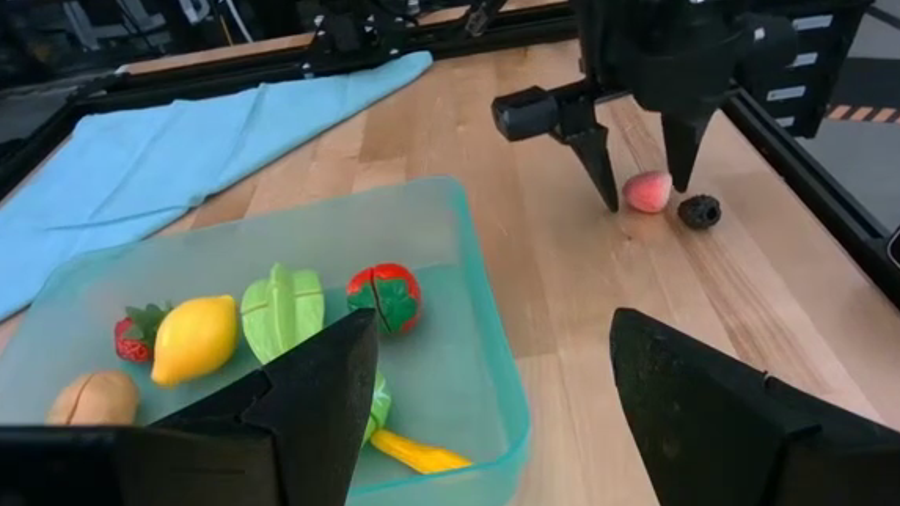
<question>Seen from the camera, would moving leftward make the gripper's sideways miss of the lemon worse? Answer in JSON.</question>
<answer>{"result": "no"}</answer>
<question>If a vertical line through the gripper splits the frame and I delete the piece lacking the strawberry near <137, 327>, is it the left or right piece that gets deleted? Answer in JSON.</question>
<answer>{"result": "right"}</answer>
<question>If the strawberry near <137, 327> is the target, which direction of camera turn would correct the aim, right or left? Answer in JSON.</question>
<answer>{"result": "left"}</answer>
